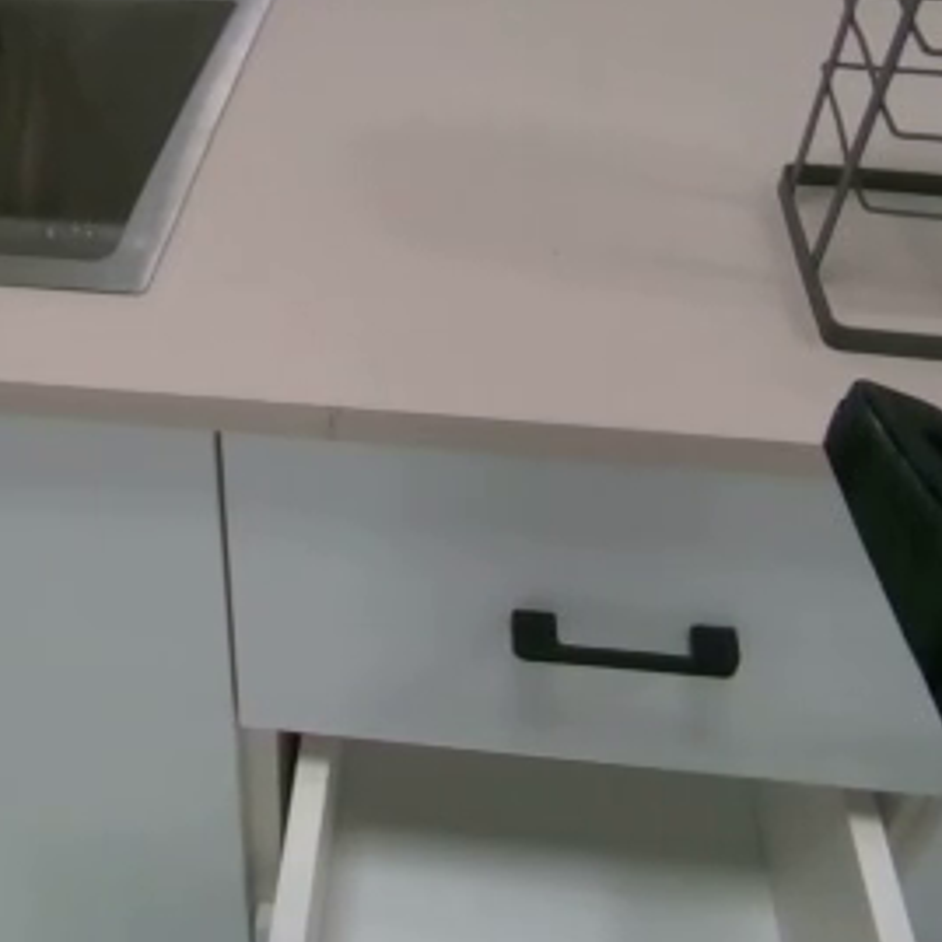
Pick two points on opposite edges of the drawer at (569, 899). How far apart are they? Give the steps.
True size ≈ 32.5 cm
Edge pixels: (273, 901), (900, 897)
Size in pixels = √((900 - 273)² + (901 - 897)²) = 627 px
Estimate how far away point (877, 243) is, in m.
0.539
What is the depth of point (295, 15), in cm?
77.1
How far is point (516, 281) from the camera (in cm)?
51.3
